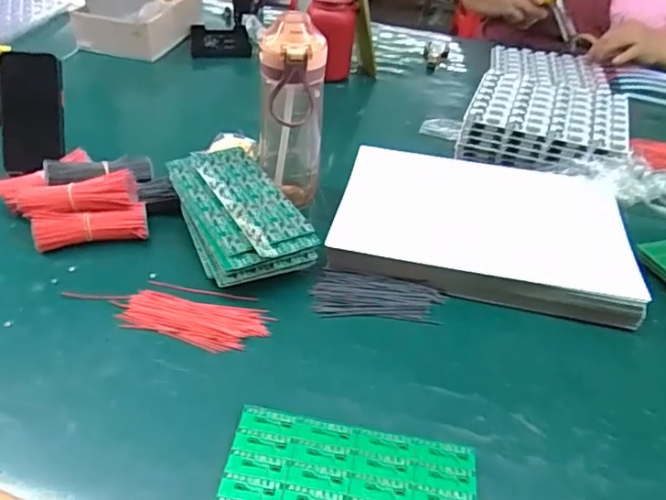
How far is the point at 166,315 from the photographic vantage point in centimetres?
53.9

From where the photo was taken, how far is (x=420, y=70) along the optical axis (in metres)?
1.097

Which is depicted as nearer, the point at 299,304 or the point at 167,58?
the point at 299,304

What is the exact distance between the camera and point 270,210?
621mm

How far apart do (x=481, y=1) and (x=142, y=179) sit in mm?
1016

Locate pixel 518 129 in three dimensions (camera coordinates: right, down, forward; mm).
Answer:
(246, -159, 768)

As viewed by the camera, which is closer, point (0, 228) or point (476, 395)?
point (476, 395)

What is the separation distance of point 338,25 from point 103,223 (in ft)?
1.833

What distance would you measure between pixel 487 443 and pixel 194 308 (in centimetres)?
29.9

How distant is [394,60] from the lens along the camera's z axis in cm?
110.2

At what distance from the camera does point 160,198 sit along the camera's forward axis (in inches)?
26.19

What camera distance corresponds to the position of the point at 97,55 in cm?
103.6

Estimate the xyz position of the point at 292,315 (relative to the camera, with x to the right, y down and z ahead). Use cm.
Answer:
(-4.1, 6.6, 55.9)

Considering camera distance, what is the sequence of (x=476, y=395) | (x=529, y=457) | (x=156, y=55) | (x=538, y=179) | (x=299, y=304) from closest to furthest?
(x=529, y=457) < (x=476, y=395) < (x=299, y=304) < (x=538, y=179) < (x=156, y=55)

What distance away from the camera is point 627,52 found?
3.397 ft

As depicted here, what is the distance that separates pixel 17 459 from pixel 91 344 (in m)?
0.120

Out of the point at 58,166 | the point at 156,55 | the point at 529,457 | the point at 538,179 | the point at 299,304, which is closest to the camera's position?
the point at 529,457

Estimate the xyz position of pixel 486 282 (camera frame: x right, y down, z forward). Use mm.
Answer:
(158, 34, 581)

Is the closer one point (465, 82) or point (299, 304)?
point (299, 304)

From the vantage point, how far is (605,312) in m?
0.570

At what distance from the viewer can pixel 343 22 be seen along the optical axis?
96.2 cm

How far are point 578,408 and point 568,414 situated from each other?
0.53 inches

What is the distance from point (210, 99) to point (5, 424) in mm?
730
